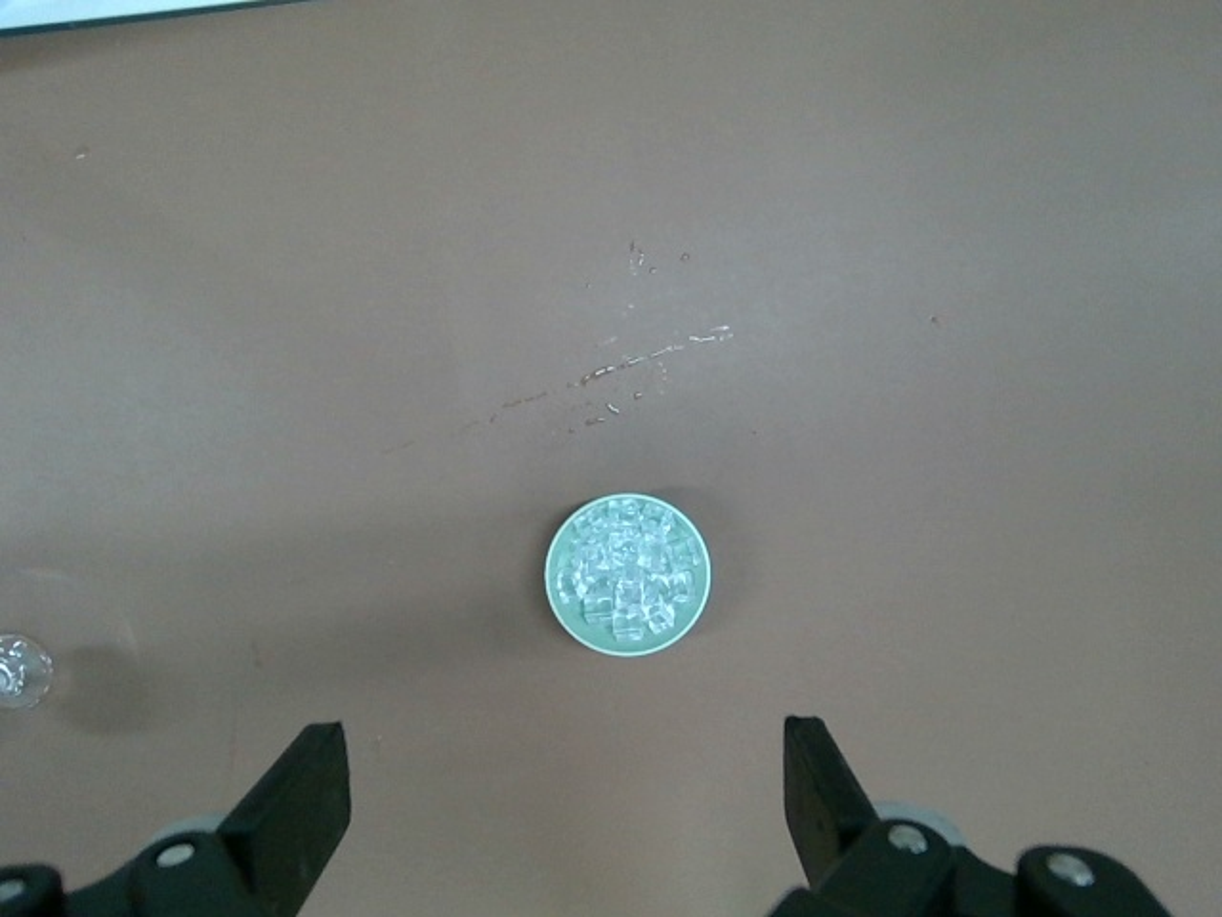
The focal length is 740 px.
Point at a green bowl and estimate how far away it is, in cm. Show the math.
Position in the image: (596, 635)
Endpoints: (545, 575), (711, 575)
Apparent span = 711 − 545 = 166 px
Real span ≈ 13.6 cm
Distance from the camera = focal length × real span / apparent span = 740 × 13.6 / 166 = 60.6 cm
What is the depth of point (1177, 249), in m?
0.63
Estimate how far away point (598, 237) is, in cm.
62.6
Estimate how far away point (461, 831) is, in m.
0.68
